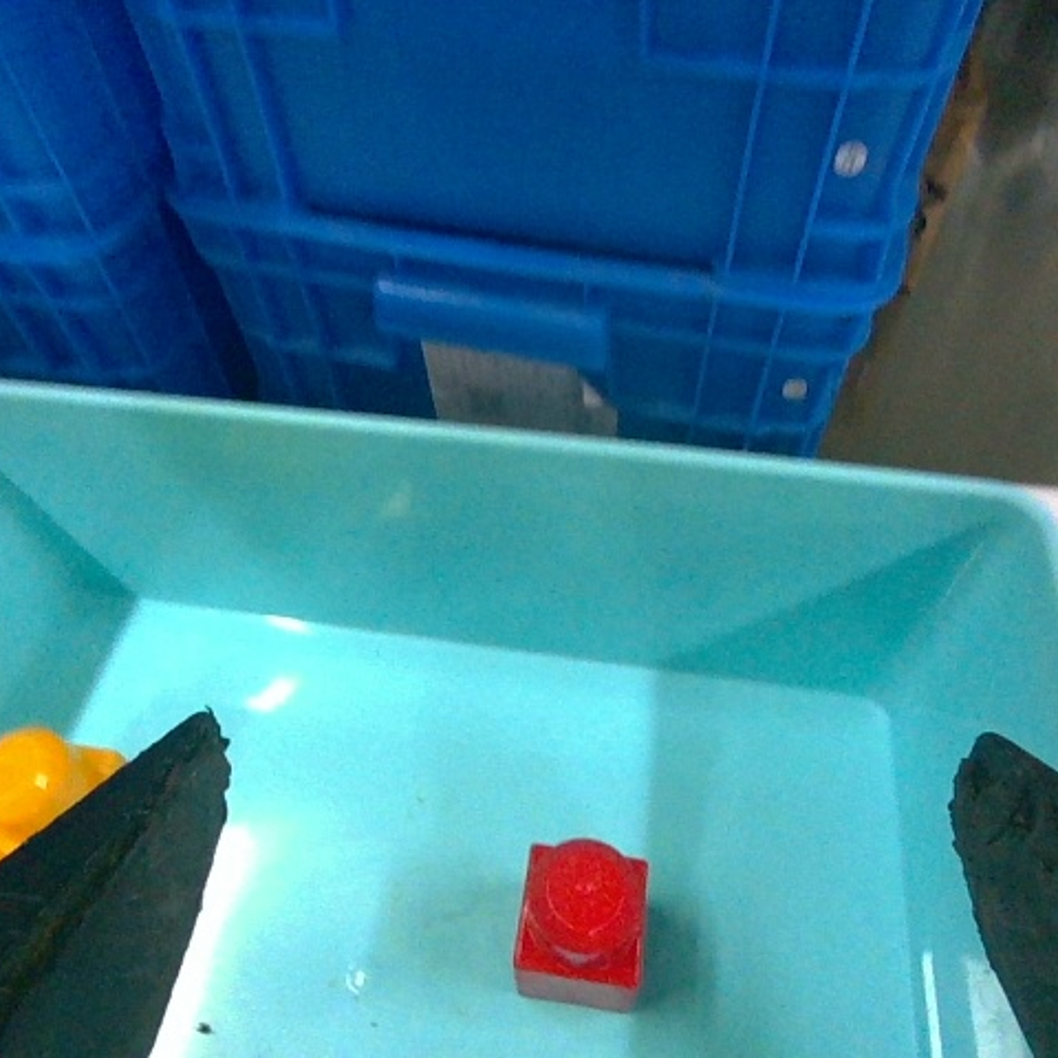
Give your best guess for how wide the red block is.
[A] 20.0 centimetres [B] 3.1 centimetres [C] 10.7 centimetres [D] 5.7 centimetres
[B]
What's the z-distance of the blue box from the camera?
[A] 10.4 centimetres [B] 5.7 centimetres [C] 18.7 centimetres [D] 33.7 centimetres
[D]
